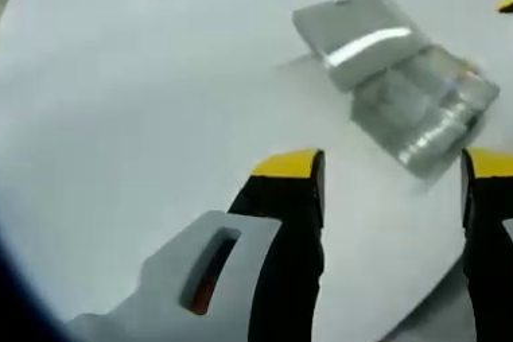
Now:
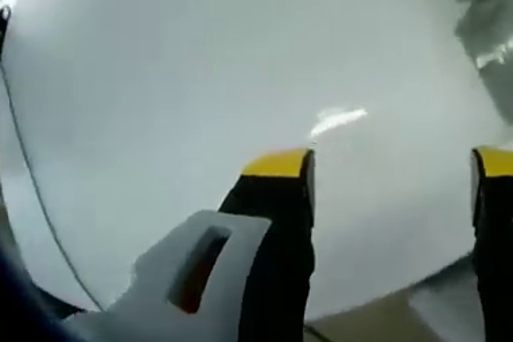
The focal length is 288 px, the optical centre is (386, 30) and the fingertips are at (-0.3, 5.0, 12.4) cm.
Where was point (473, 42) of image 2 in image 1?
[367, 122]
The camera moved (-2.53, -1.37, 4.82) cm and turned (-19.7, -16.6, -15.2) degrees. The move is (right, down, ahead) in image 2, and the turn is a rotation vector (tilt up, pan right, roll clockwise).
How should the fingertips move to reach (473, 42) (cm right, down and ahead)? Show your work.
Match in image 1: (367, 122)
Lens distortion: too large to triangulate
Depth by eye ≈ 26.5 cm
Right of the camera ≈ 8.3 cm
Down from the camera ≈ 1.2 cm
From the fingertips = (right, down, depth) - fingertips = (8.3, 1.2, 26.5) - (-0.3, 5.0, 12.4) = (8.6, -3.8, 14.1) cm
Would closing now pinch that exact spot? no
